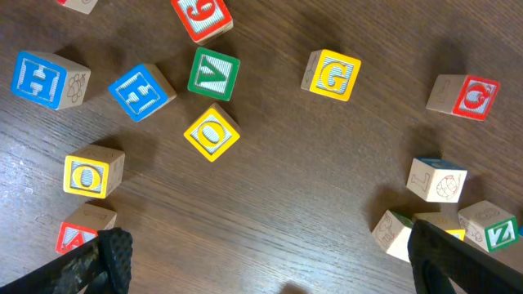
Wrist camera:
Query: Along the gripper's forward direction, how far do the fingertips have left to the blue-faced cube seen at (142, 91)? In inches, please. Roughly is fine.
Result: 4 in.
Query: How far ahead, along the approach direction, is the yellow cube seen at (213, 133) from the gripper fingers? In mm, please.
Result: 108 mm.
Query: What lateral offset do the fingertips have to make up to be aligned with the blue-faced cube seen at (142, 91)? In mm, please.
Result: 81 mm left.
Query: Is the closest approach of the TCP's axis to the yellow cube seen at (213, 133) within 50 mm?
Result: Yes.
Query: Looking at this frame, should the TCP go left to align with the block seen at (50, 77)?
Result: Yes.
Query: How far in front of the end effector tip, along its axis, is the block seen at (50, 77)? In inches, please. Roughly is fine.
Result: 4 in.
